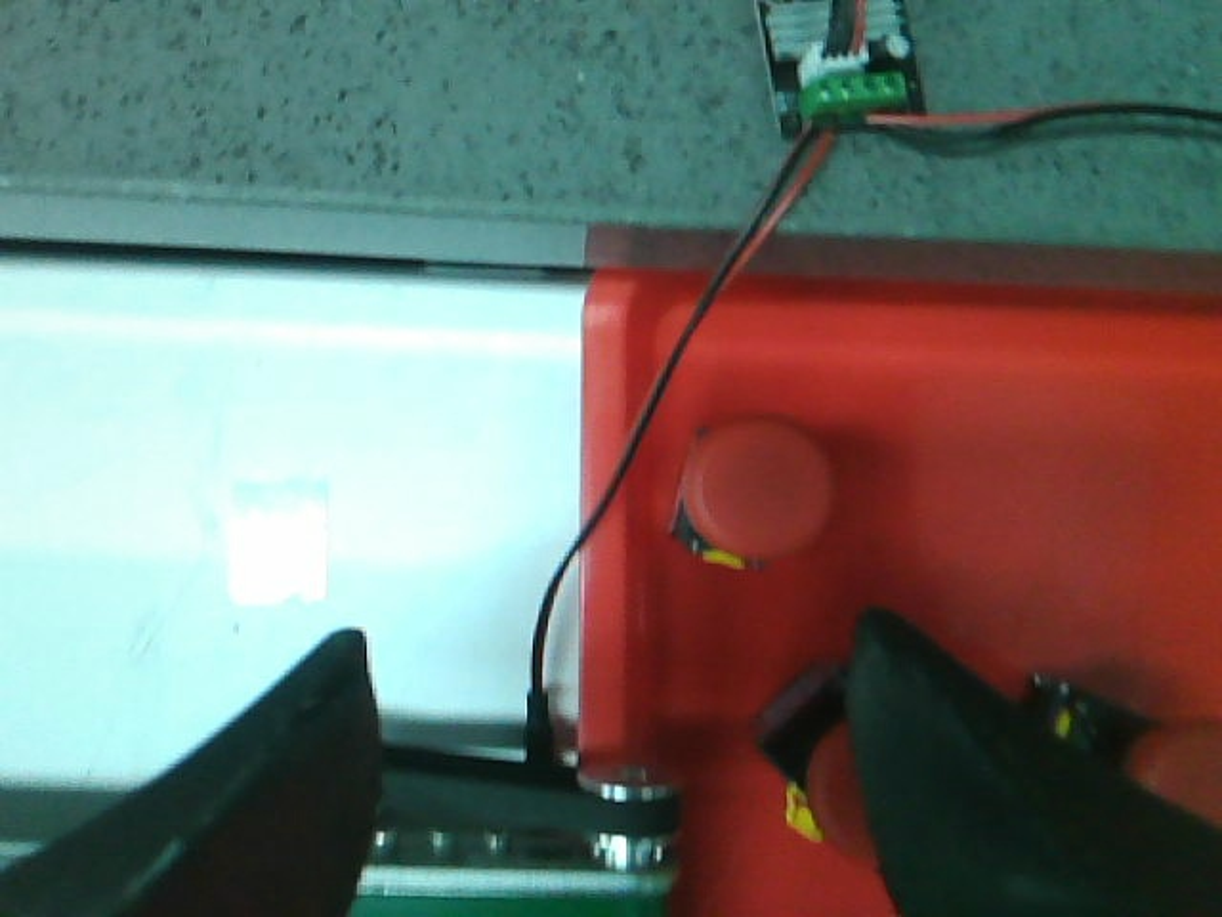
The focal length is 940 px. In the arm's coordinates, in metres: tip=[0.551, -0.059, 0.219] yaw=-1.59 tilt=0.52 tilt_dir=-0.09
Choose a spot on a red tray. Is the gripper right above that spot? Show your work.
Red tray: at (1020, 438)
Going straight down, the gripper lands at: (602, 637)
Offset right in the picture ≈ 0.136 m
Offset up in the picture ≈ 0.060 m
Picture right, in the arm's axes = (cos(yaw), sin(yaw)) = (cos(-1.59), sin(-1.59)) = (-0.019, -1.000)
Picture up, in the arm's axes = (-sin(yaw), cos(yaw)) = (1.000, -0.019)
Move = offset right × picture right + offset up × picture up = 0.136 × (-0.019, -1.000) + 0.060 × (1.000, -0.019) = (0.057, -0.137) m
Goal = tip + move = (0.551, -0.059) + (0.057, -0.137) = (0.608, -0.196) m
Length of the move = √(0.057² + (-0.137)²) = 0.148 m
Lined up (within 0.02 m)? 0.148 ≥ 0.02, so no
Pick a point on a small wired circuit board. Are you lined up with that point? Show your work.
Small wired circuit board: at (829, 85)
Going straight down, the gripper lands at: (602, 637)
Offset right in the picture ≈ 0.051 m
Offset up in the picture ≈ 0.123 m
Picture right, in the arm's axes = (cos(yaw), sin(yaw)) = (cos(-1.59), sin(-1.59)) = (-0.019, -1.000)
Picture up, in the arm's axes = (-sin(yaw), cos(yaw)) = (1.000, -0.019)
Move = offset right × picture right + offset up × picture up = 0.051 × (-0.019, -1.000) + 0.123 × (1.000, -0.019) = (0.122, -0.053) m
Goal = tip + move = (0.551, -0.059) + (0.122, -0.053) = (0.673, -0.112) m
Length of the move = √(0.122² + (-0.053)²) = 0.133 m
Lined up (within 0.02 m)? 0.133 ≥ 0.02, so no
